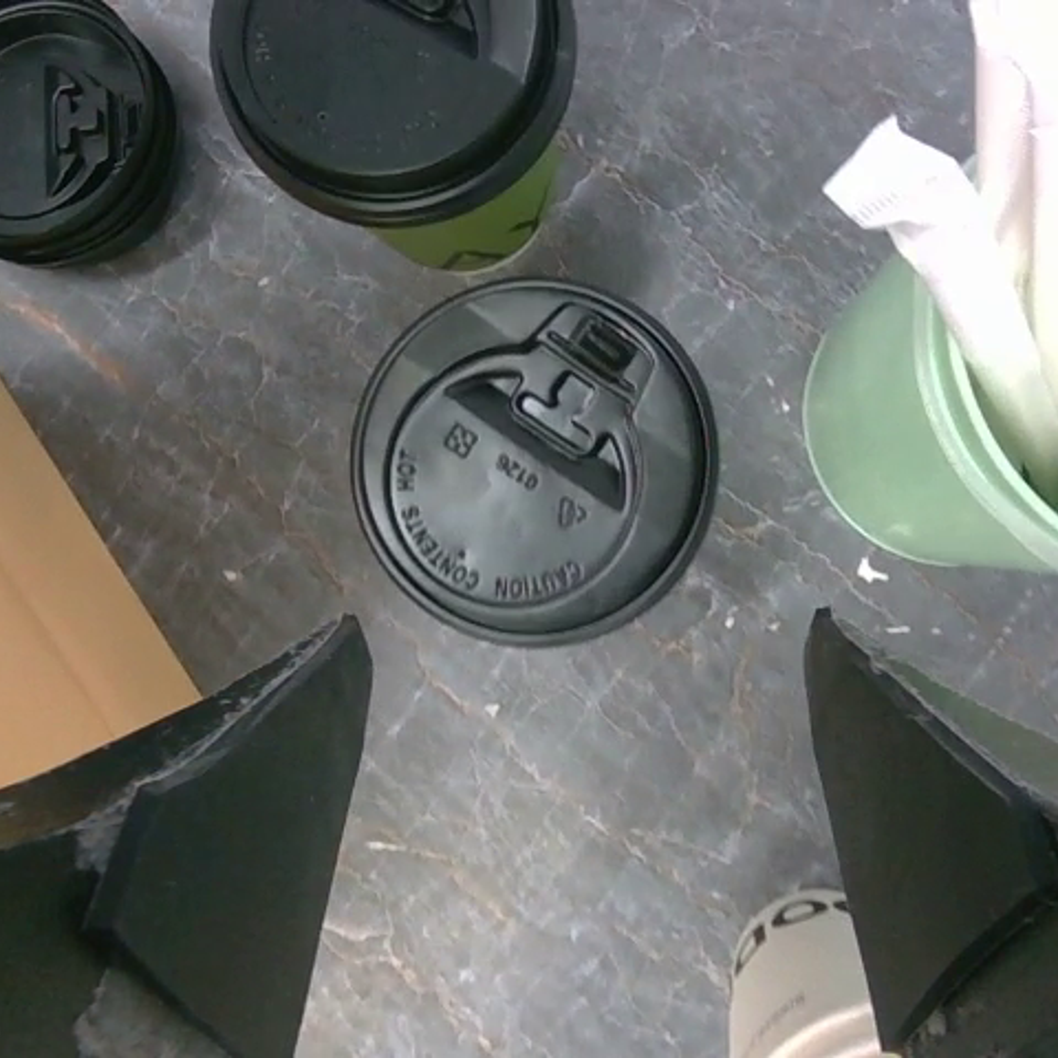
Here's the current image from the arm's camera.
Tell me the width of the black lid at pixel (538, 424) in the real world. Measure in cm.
8.6

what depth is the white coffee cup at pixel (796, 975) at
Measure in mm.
264

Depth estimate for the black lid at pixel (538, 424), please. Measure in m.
0.224

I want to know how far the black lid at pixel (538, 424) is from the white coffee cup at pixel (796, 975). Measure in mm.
169

